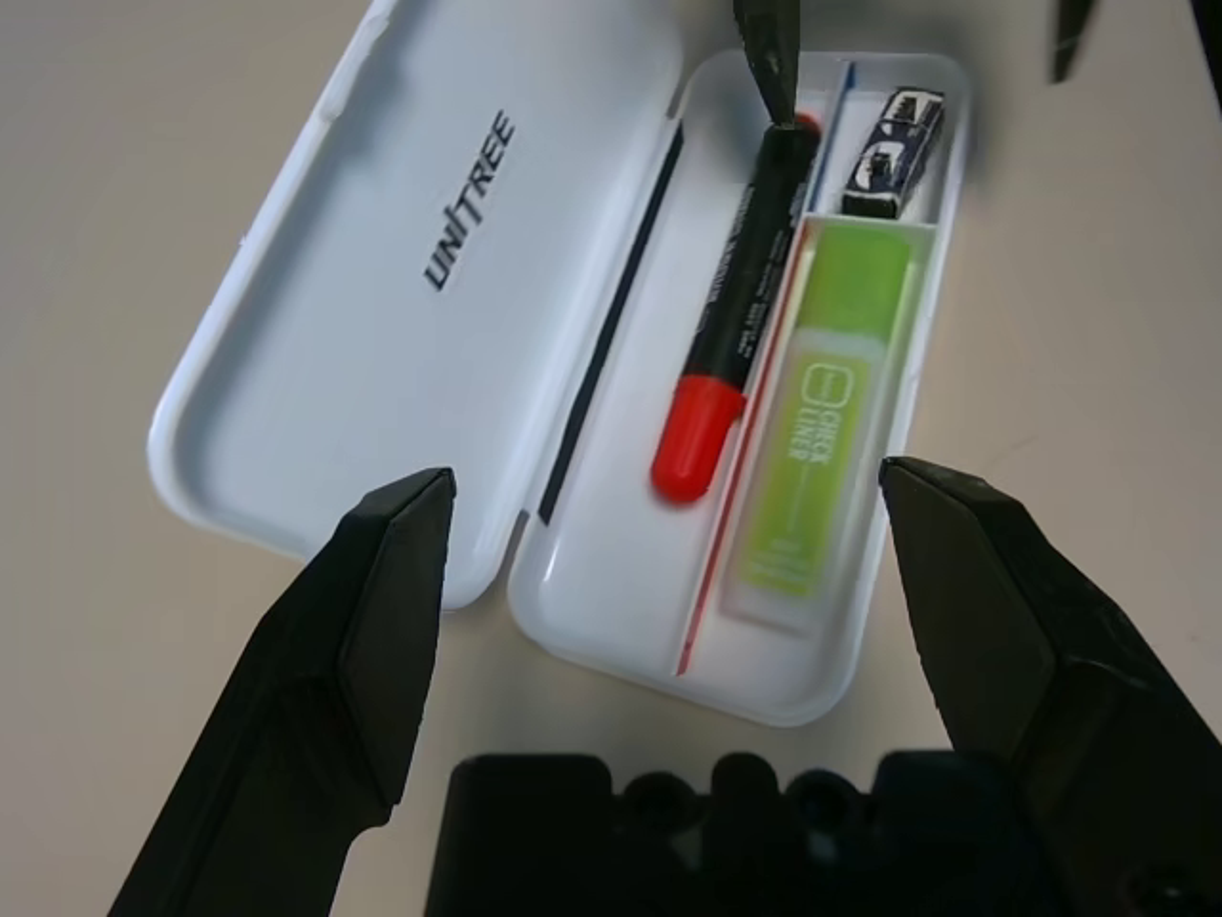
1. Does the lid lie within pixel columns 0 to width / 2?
Yes
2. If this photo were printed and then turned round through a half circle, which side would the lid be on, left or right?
Right
